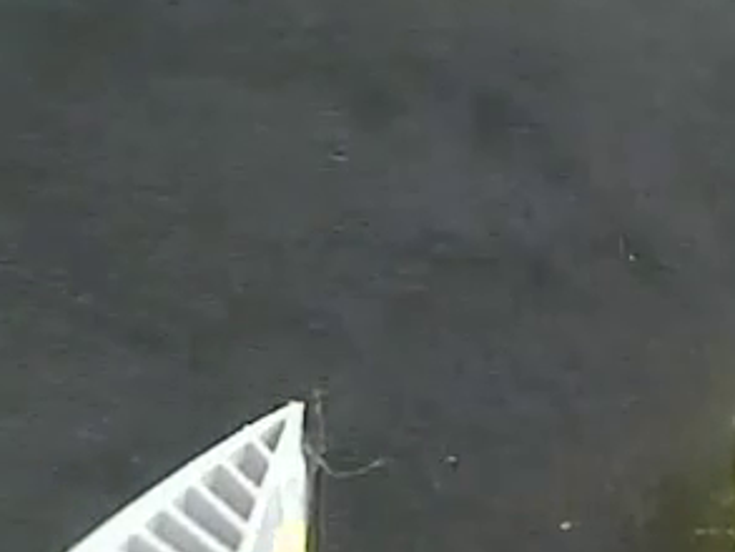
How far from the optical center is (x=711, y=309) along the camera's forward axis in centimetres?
23.0

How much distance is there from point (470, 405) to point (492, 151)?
50 millimetres

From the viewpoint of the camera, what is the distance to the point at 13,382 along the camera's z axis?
19.4 centimetres

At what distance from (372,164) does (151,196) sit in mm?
41

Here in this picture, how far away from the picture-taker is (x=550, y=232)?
0.730ft

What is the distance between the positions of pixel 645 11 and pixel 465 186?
0.056m

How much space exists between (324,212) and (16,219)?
0.053 meters

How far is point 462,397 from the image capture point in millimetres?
215

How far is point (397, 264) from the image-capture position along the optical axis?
214 millimetres

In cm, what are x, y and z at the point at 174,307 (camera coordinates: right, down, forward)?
(-3.4, 0.5, 20.2)

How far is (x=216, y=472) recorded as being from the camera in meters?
0.123

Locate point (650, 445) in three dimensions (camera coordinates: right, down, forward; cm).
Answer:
(5.6, 3.4, 22.4)

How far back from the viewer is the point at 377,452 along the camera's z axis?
0.688ft

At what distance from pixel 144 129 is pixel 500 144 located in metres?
0.068

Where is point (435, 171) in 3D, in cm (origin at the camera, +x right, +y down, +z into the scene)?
(1.3, -2.0, 21.7)

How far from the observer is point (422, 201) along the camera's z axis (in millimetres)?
216

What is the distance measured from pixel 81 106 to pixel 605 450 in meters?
0.118

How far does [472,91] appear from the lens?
22.1 centimetres
